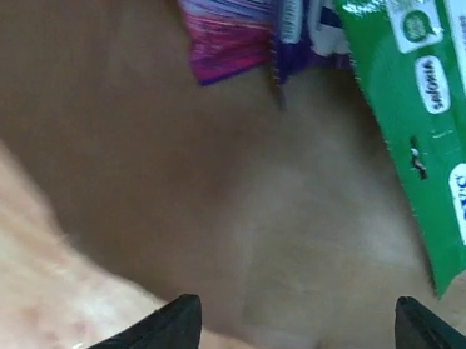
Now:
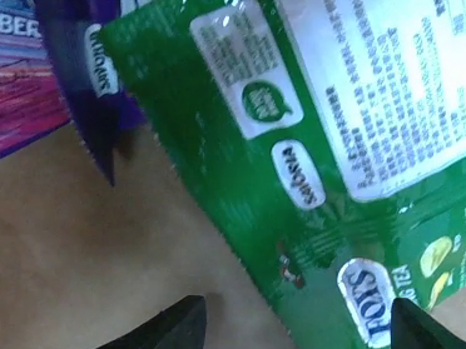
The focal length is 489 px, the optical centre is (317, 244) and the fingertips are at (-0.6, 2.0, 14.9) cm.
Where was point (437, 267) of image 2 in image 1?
out of view
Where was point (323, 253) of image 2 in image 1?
[442, 152]
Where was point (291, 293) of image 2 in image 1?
[416, 180]
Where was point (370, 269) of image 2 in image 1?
out of view
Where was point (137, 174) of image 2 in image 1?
[299, 107]
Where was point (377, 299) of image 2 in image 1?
out of view
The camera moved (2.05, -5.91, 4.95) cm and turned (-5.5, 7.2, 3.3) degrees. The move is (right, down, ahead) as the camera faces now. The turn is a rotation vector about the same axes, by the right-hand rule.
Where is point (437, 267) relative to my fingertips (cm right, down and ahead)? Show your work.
In image 1: out of view, so can't triangulate
Depth ≈ 15.9 cm
Right of the camera = (x − centre x) × depth ÷ focal length = (437 − 317) × 15.9 ÷ 489 = 3.9 cm
Down from the camera = (y − centre y) × depth ÷ focal length = (267 − 244) × 15.9 ÷ 489 = 0.7 cm
From the fingertips = (right, down, depth) − fingertips = (3.9, 0.7, 15.9) − (-0.6, 2.0, 14.9) = (4.5, -1.3, 1.0) cm
Between the fingers? no
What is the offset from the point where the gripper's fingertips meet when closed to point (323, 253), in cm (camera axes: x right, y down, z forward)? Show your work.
In image 1: (442, 152)
Lens distortion: small
With the camera's turn undone = (442, 152) rotated by (5.5, -7.2, -3.3) degrees = (374, 100)
Parallax in y = 100 − 253 = -153 px
Pixels from centre = 100 − 244 = -144 px
Depth = (focal length × move down − pixels from centre × move ahead) ÷ parallax = (489 × (-5.91) − (-144) × 4.95) ÷ (-153) = (-2889.99 − (-712.8)) ÷ (-153) = -2177.19 ÷ (-153) = 14.2 cm
Right of the camera = (x − centre x) × depth ÷ focal length = (323 − 317) × 14.2 ÷ 489 = 0.2 cm
Down from the camera = (y − centre y) × depth ÷ focal length = (253 − 244) × 14.2 ÷ 489 = 0.3 cm
From the fingertips = (right, down, depth) − fingertips = (0.2, 0.3, 14.2) − (-0.6, 2.0, 14.9) = (0.8, -1.7, -0.7) cm
Between the fingers? maybe
